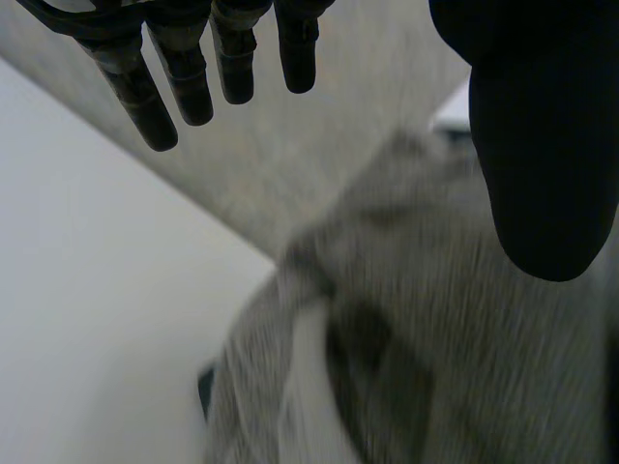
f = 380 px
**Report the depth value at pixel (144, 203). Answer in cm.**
50.5 centimeters

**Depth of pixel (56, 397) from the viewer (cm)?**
36.1 centimeters

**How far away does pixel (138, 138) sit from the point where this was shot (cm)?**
50.4 centimeters

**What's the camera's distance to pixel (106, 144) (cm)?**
49.3 centimeters

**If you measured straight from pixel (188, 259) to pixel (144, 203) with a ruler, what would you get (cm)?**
9.8 centimeters

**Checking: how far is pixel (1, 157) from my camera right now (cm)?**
40.4 centimeters

